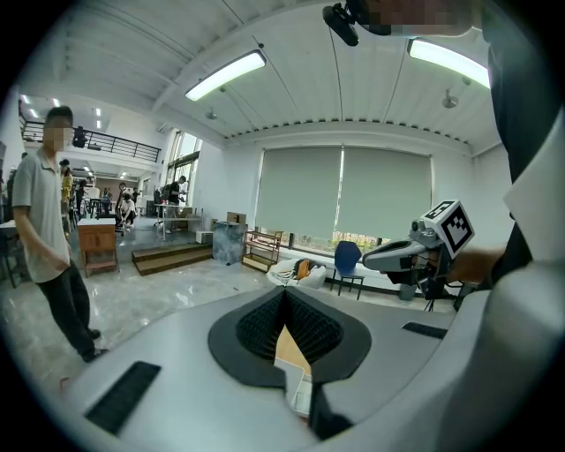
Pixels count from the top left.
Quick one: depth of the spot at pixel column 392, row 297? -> roughly 5.8 ft
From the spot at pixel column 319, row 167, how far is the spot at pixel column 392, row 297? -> roughly 9.2 ft
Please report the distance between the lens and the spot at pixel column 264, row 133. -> roughly 8.6 ft
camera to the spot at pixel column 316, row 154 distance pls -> roughly 8.3 ft
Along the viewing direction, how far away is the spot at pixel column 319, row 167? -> roughly 8.2 ft
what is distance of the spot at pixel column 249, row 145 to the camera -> roughly 9.6 ft
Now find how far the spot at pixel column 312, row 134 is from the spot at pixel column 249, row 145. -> roughly 5.0 ft
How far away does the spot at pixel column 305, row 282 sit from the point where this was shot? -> roughly 5.4 ft
